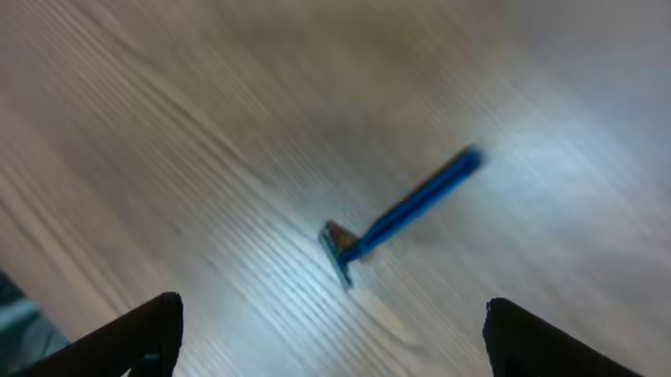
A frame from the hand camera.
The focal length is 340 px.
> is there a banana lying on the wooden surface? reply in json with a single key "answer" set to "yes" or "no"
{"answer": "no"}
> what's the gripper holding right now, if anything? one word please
nothing
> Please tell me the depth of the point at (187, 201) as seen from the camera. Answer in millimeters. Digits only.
257
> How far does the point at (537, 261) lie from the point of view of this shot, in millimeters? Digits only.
206
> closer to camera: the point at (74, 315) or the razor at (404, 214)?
razor at (404, 214)
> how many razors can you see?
there is one razor.
